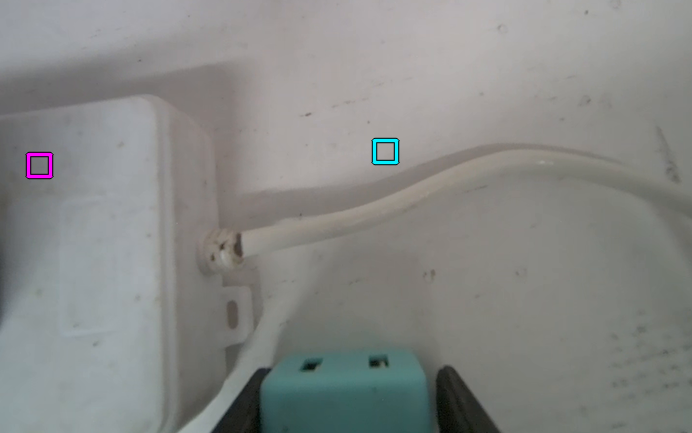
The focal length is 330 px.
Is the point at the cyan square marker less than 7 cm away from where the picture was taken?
no
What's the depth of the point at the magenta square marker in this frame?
8.2 cm
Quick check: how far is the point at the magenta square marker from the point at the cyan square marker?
9.2 cm
